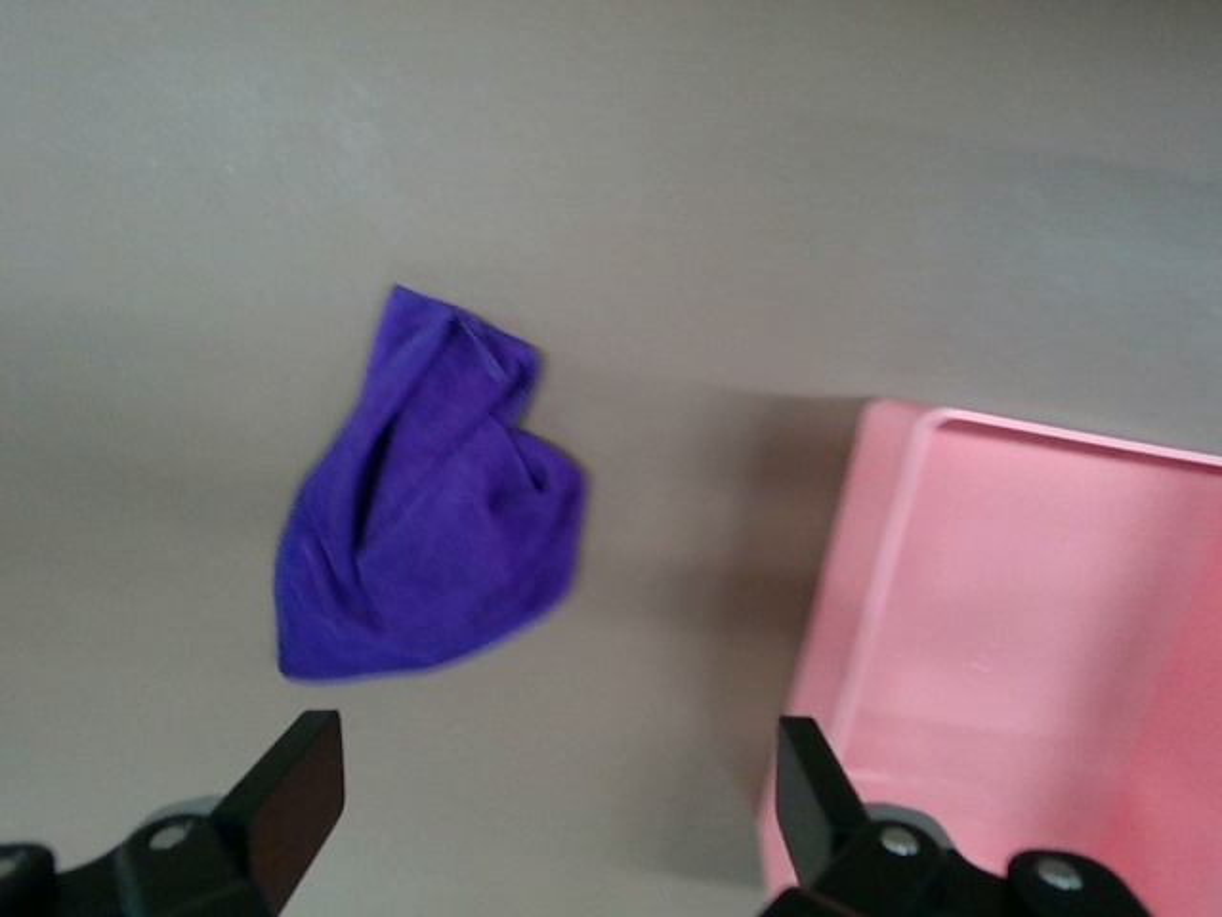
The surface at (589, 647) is zero centimetres above the work surface.
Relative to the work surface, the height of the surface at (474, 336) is two centimetres.
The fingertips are twenty-eight centimetres off the work surface.
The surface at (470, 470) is three centimetres above the work surface.
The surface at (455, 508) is three centimetres above the work surface.
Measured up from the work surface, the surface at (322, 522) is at two centimetres.
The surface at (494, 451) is two centimetres above the work surface.
